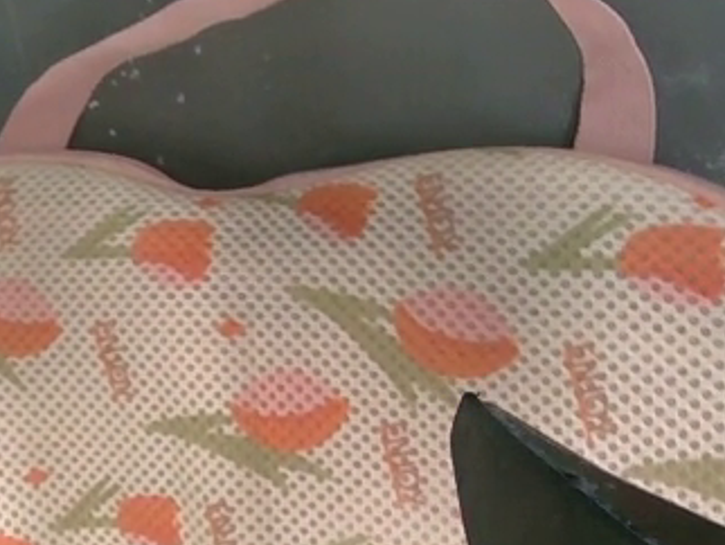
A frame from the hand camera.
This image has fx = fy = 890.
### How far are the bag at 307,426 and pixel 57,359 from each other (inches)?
2.8 in

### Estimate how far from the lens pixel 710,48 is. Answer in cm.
24.8 cm

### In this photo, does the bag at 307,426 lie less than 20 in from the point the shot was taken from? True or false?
true

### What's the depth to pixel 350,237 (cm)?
22.4 cm

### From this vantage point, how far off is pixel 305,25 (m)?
0.267 m

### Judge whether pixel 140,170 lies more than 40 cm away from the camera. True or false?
false

